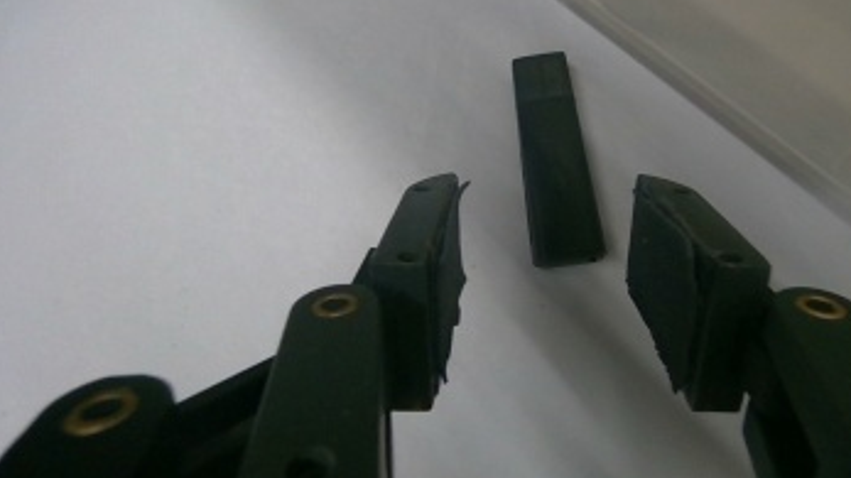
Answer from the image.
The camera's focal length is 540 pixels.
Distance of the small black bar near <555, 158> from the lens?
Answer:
approx. 140 millimeters
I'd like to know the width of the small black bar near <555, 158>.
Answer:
approx. 16 millimeters
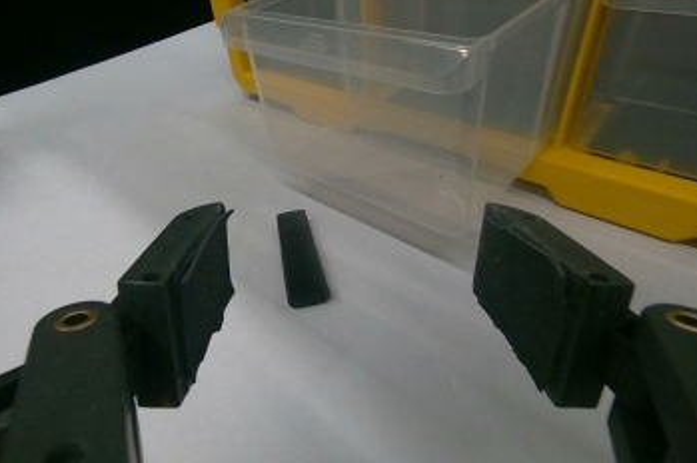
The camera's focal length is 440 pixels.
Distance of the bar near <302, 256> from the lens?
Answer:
approx. 201 millimeters
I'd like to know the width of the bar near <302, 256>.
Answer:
approx. 16 millimeters
